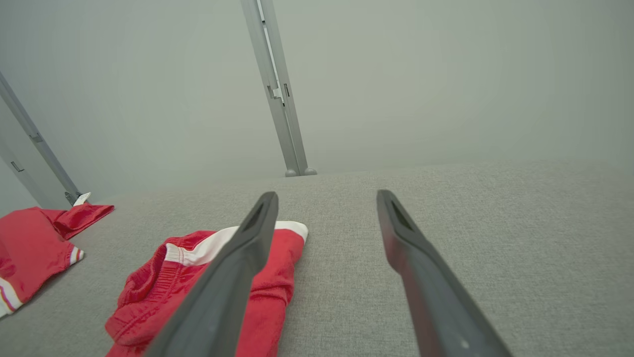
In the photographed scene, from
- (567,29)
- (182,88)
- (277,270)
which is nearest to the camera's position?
(277,270)

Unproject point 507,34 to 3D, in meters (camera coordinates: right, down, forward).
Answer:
(0.424, -0.319, 0.531)

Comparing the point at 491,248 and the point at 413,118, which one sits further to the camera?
the point at 413,118

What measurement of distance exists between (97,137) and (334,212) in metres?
1.020

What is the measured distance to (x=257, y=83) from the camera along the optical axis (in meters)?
0.695

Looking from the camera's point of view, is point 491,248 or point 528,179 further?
point 528,179

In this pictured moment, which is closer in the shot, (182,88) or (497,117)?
(497,117)

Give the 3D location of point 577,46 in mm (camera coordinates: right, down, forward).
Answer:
(577, -293, 511)

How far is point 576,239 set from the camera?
236mm

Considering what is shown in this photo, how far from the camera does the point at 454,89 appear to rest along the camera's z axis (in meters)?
0.605

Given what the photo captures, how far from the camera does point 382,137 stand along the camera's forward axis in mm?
700

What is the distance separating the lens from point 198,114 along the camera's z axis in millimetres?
774

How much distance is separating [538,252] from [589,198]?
13.8 cm

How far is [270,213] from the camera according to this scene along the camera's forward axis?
0.098m

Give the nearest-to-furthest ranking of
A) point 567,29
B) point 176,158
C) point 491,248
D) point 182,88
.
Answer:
point 491,248, point 567,29, point 182,88, point 176,158

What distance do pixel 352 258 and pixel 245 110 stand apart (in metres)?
0.611

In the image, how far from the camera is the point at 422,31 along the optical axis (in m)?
0.561

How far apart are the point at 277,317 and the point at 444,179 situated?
314 mm

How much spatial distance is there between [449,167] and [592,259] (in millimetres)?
225

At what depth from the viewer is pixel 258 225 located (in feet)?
0.291

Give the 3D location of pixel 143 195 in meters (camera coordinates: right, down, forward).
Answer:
(-0.382, 0.038, 0.539)

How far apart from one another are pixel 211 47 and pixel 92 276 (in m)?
0.600

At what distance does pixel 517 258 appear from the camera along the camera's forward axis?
0.229 m
